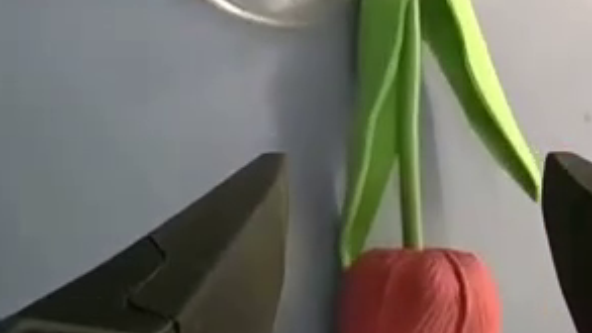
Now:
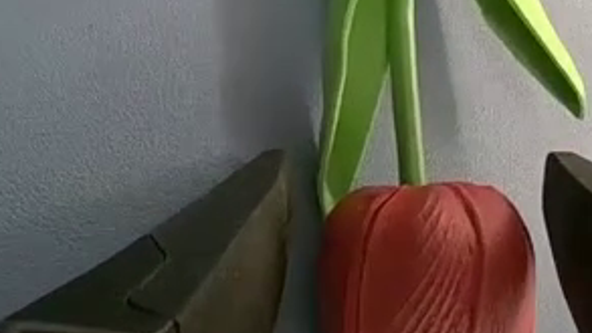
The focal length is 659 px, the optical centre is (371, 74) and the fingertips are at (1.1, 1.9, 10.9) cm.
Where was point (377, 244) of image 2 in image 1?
[392, 296]
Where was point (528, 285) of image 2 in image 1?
[493, 331]
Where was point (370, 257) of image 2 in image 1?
[387, 305]
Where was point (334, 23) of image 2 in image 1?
[359, 121]
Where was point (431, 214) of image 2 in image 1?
[429, 272]
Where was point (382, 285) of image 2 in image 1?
[392, 322]
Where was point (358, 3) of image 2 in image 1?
[381, 107]
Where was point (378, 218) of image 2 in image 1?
[394, 278]
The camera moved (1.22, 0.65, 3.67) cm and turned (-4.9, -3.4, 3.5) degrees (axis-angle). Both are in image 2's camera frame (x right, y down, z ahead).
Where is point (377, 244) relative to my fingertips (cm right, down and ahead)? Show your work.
Same point in image 1: (392, 296)
Lens distortion: small
With the camera's turn undone = (392, 296) rotated by (4.9, 3.4, -3.5) degrees = (442, 233)
Shift in x = 442 - 377 = 65 px
Pixels from centre = 442 - 371 = 71 px
Depth = (focal length * move right - pixels from centre * move ahead) / shift = (659 * 1.22 - 71 * 3.67) / 65 = (803.98 - 260.57) / 65 = 543.41 / 65 = 8.4 cm
Right of the camera = (x - centre x) * depth / focal length = (377 - 371) * 8.4 / 659 = 0.1 cm
Down from the camera = (y - centre y) * depth / focal length = (244 - 74) * 8.4 / 659 = 2.2 cm
Offset = (right, down, depth) - fingertips = (0.1, 2.2, 8.4) - (1.1, 1.9, 10.9) = (-1.0, 0.3, -2.5) cm
Between the fingers? maybe
